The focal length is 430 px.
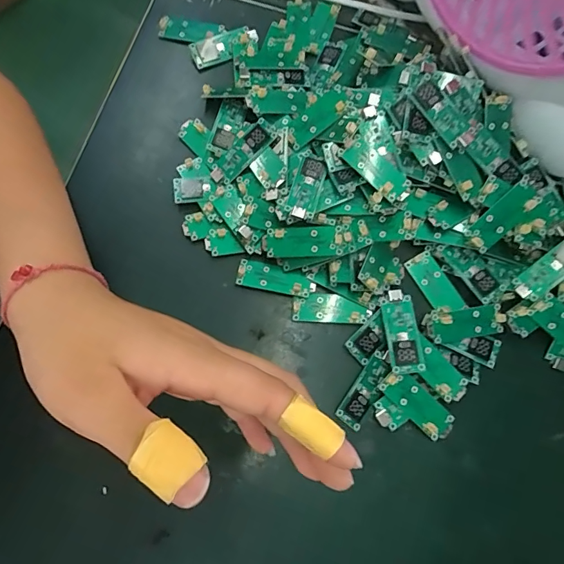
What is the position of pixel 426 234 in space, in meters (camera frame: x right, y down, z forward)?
(0.095, -0.031, 0.285)

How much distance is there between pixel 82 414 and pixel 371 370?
17.2cm

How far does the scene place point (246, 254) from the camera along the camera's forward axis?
0.28m

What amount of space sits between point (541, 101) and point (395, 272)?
0.14 metres

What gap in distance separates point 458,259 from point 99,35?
162.1cm

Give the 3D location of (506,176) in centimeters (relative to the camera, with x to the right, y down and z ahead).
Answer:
(13.9, -6.5, 27.0)

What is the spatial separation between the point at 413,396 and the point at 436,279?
7.9 cm

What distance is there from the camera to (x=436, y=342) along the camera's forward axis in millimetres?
271

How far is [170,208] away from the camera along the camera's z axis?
291 mm

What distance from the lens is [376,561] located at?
24.8 cm

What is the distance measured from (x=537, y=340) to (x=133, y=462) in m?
0.25

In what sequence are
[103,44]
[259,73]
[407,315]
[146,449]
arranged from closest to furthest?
[146,449], [407,315], [259,73], [103,44]

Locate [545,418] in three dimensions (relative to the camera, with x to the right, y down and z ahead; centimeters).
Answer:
(16.5, 8.5, 27.4)

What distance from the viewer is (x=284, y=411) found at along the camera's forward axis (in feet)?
0.53

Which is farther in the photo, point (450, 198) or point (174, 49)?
point (174, 49)

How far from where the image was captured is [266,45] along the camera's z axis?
12.62 inches

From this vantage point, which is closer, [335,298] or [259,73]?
[335,298]

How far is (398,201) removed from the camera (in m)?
0.27

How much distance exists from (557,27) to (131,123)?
30.3 cm

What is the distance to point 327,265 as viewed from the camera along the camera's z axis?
0.28 meters

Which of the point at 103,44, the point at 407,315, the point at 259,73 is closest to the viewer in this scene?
the point at 407,315

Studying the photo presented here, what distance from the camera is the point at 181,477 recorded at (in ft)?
0.47

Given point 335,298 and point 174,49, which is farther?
point 174,49
